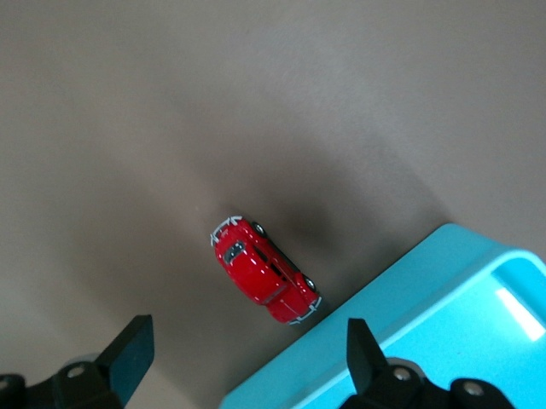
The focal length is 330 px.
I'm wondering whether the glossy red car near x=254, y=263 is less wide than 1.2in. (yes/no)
No
